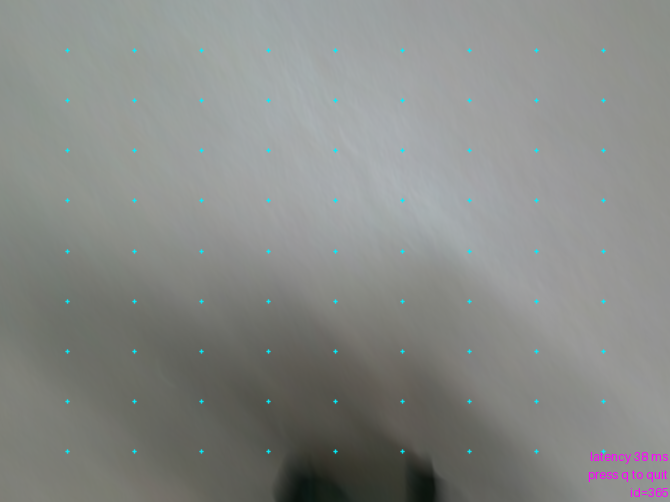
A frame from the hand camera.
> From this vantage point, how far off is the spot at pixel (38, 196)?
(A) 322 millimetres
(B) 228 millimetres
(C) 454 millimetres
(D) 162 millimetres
(D)
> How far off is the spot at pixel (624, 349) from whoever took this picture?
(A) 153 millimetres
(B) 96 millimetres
(A)
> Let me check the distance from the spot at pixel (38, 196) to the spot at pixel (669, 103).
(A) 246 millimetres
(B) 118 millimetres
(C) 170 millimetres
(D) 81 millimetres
(C)
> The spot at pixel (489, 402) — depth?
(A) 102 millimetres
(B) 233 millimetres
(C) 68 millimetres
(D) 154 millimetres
(D)
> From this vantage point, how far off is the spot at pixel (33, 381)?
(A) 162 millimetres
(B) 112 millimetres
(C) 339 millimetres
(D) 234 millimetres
(A)
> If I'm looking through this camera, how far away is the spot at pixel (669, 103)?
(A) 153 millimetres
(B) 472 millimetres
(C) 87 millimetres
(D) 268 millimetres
(A)
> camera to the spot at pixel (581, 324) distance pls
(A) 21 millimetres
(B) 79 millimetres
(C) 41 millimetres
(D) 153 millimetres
(D)
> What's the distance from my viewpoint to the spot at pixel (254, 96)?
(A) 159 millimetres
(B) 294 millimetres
(A)
